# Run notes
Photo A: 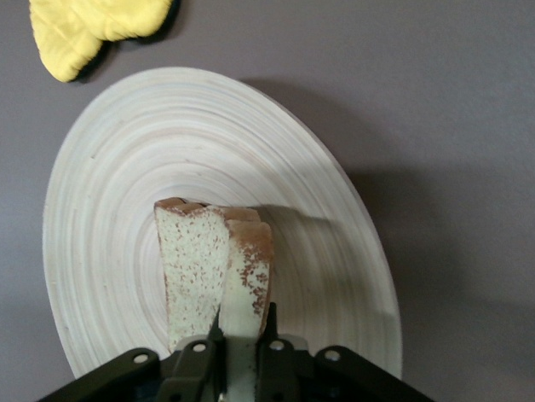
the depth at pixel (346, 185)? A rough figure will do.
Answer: ~15 centimeters
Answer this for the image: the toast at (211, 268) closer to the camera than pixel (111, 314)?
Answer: yes
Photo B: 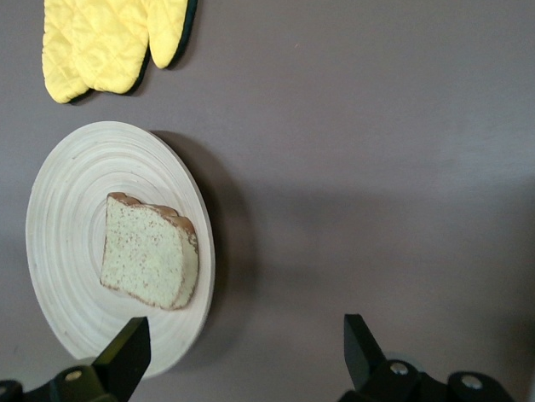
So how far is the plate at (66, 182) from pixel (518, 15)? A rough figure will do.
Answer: ~50 centimeters
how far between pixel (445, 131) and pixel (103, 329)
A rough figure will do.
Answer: ~44 centimeters
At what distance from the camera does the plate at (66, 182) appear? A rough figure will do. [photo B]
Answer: ~43 centimeters
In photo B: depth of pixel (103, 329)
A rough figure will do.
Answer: ~42 centimeters
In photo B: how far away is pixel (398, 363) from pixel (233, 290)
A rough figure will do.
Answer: ~28 centimeters
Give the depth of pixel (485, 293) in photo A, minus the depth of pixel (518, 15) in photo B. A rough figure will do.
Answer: -8 centimeters
